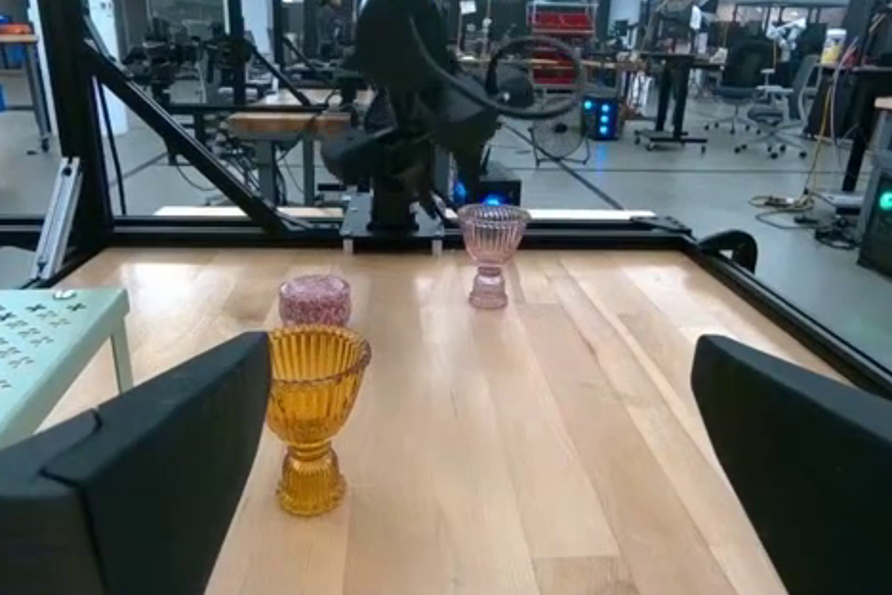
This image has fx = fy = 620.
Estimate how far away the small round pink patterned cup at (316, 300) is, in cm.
52.0
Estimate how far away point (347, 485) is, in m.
0.360
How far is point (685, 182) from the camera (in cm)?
445.9
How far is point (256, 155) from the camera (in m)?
2.076
